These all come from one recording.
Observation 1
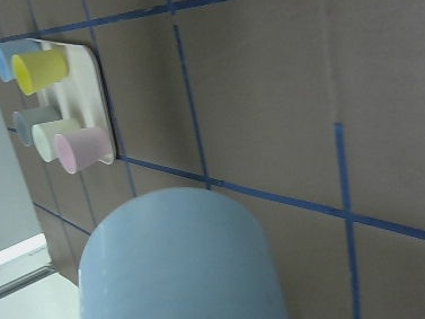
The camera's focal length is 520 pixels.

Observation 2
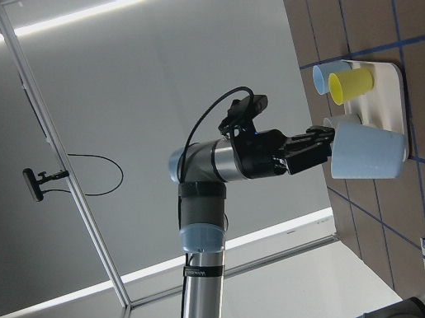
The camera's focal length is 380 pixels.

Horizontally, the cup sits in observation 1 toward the left.
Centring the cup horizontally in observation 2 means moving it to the left.
